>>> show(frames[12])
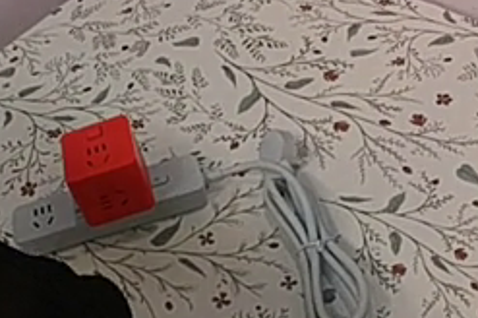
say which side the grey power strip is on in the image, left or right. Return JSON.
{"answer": "left"}
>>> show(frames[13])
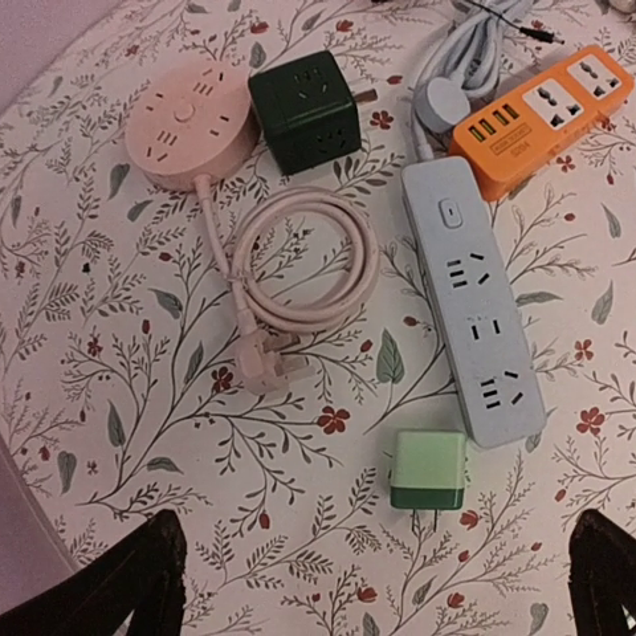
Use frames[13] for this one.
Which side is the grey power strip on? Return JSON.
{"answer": "right"}
